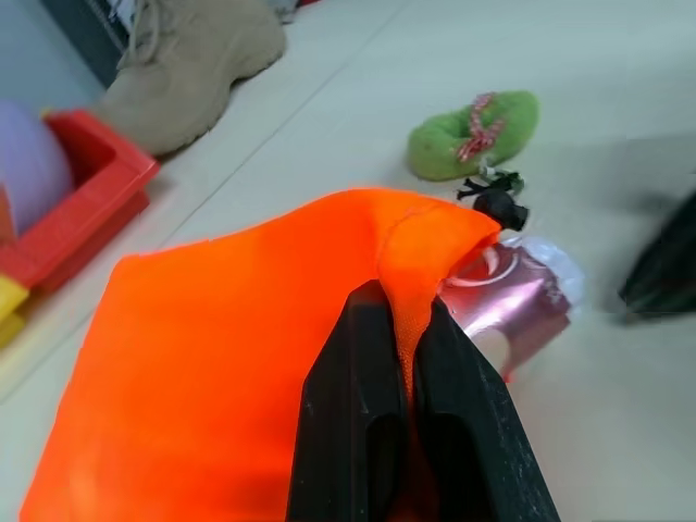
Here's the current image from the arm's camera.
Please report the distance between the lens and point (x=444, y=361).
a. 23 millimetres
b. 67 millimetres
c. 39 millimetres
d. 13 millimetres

b. 67 millimetres

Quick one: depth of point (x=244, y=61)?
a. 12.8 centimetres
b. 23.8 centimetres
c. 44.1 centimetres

c. 44.1 centimetres

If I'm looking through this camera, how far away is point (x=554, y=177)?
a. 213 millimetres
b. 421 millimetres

a. 213 millimetres

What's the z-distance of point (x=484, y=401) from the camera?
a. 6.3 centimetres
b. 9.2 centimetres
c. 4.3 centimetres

a. 6.3 centimetres

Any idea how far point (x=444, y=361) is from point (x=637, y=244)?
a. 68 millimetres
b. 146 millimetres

b. 146 millimetres

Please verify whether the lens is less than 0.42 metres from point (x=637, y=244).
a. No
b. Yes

b. Yes

